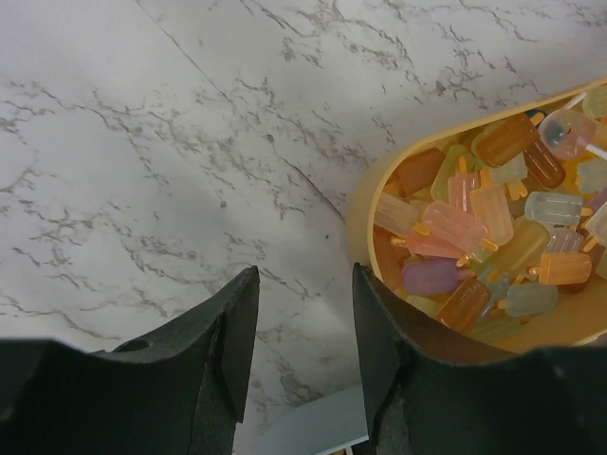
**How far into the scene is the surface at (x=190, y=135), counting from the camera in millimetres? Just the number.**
165

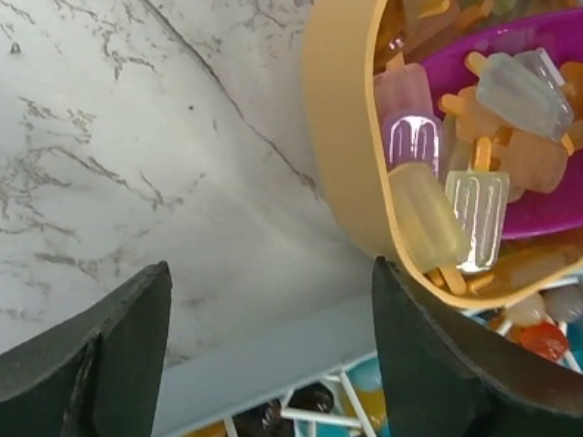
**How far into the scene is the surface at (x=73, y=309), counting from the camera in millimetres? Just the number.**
169

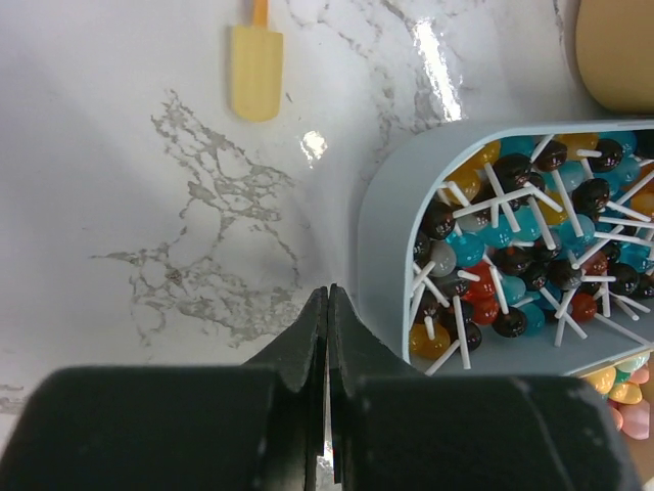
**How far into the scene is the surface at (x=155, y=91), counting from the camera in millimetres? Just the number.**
119

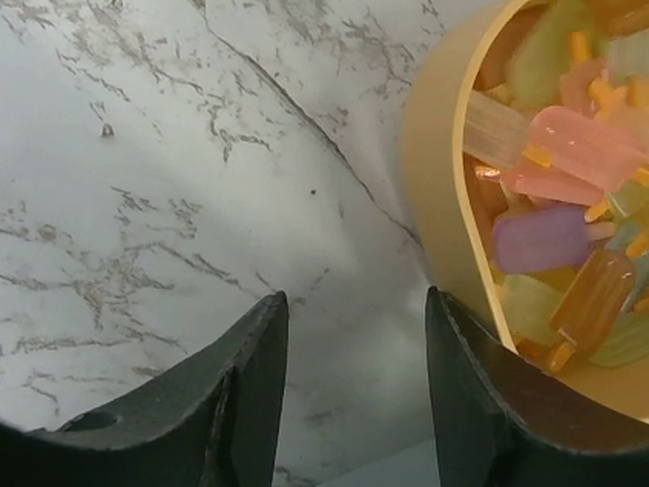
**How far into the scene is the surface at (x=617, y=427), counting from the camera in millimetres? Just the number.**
68

